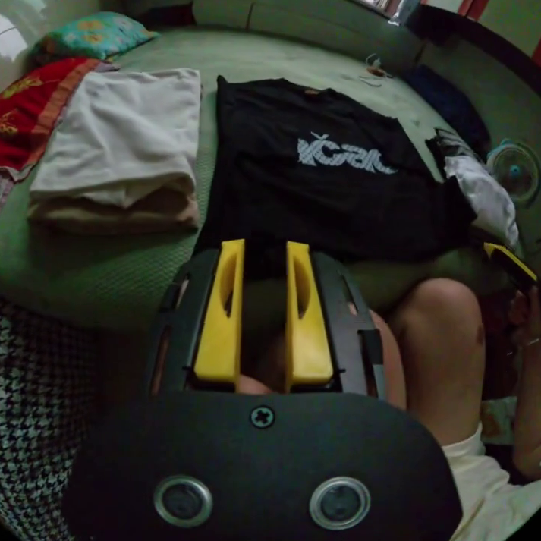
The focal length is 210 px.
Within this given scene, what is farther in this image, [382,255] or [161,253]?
[382,255]

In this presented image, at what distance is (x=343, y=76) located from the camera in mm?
833

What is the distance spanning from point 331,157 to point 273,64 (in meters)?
0.702

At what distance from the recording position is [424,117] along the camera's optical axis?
34.67 inches

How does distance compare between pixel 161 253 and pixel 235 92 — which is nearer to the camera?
pixel 161 253

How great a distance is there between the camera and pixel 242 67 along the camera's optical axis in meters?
0.605

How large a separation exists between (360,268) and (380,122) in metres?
0.633

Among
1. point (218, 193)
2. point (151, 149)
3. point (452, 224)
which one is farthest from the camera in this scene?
point (452, 224)

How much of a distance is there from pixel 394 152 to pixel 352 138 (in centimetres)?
14.8

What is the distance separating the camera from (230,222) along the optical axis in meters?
0.364

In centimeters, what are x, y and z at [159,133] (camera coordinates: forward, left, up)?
(29.4, 19.5, 23.7)

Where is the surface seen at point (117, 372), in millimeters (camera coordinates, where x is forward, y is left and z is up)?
(682, 623, -429)

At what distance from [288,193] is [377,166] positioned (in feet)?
1.032

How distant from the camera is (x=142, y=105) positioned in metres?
0.308

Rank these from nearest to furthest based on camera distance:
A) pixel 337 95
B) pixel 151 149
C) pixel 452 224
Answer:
pixel 151 149, pixel 452 224, pixel 337 95

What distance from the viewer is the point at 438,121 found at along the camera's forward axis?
37.93 inches

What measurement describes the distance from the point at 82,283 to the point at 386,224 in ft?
2.032

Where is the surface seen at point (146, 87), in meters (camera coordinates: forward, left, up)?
(0.324, 0.290, 0.418)

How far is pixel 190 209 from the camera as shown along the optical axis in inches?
13.38

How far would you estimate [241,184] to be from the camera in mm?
394

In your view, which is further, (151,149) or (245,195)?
(245,195)

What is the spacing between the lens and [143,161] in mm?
276

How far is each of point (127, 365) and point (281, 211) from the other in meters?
0.835
